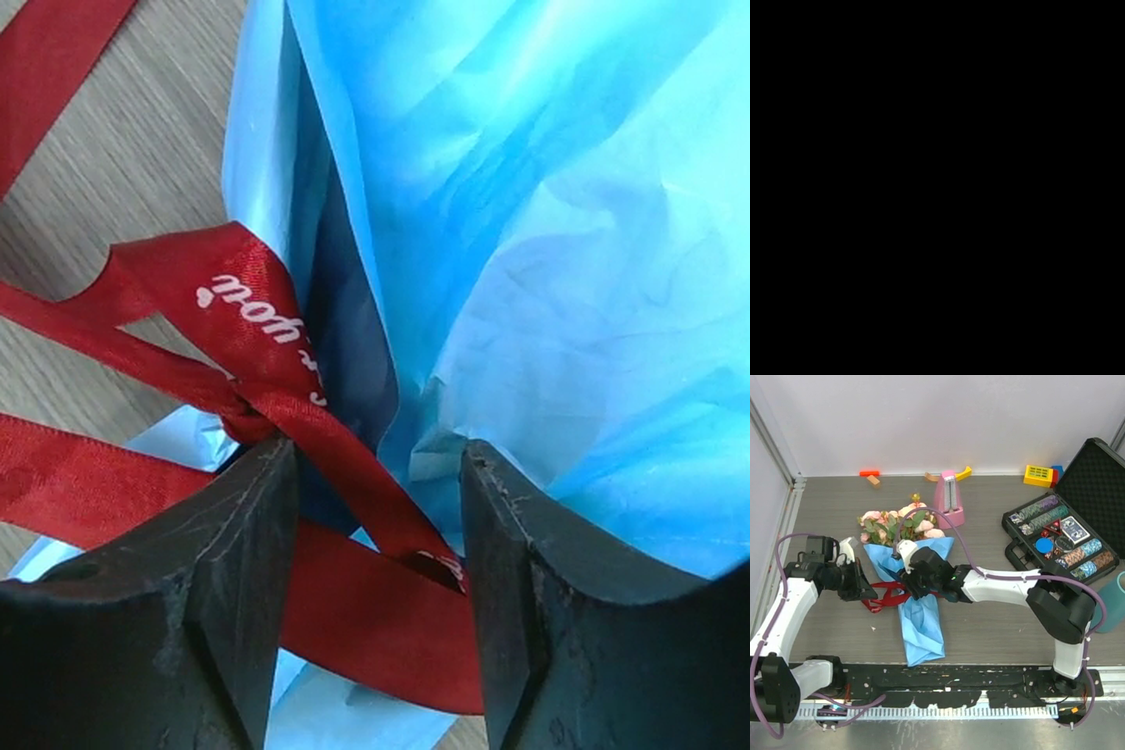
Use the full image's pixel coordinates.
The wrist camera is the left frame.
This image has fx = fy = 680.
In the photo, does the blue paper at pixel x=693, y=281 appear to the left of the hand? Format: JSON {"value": false}
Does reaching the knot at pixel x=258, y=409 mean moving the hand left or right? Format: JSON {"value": "left"}
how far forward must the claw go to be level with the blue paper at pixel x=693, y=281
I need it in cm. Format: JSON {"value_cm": 6}
